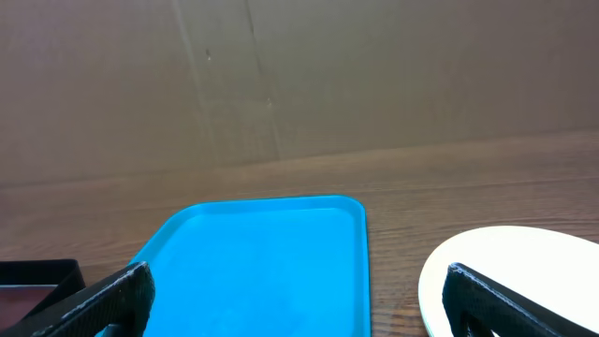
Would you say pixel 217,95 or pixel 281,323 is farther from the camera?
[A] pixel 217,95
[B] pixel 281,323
A
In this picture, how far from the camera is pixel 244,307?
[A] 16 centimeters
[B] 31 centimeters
B
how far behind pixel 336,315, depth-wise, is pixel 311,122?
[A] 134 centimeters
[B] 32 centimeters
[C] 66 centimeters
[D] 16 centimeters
B
